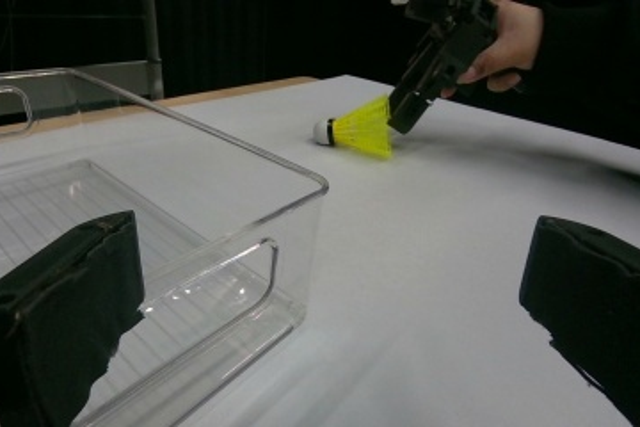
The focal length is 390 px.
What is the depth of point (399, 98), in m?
0.419
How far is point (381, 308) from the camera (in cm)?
21.7
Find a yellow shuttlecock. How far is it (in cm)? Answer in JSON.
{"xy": [360, 130], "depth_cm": 39.4}
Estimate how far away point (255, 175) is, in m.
0.194
